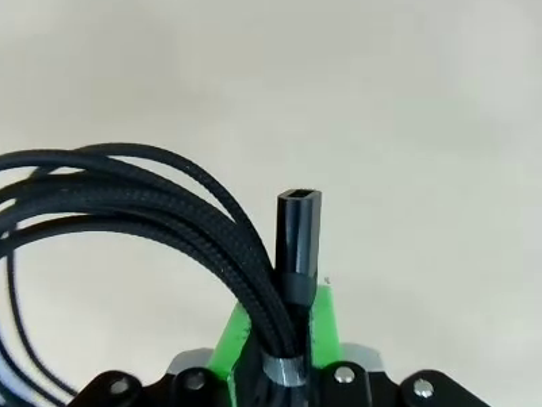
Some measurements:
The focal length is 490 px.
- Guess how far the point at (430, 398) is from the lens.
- 101 millimeters
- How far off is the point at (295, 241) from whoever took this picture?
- 139 millimeters
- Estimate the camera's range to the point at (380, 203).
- 374 millimeters
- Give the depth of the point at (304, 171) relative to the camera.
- 372 millimeters
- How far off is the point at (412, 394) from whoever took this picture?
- 104 millimeters
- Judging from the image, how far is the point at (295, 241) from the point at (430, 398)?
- 58 millimeters
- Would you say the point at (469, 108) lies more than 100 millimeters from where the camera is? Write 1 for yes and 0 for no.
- 1
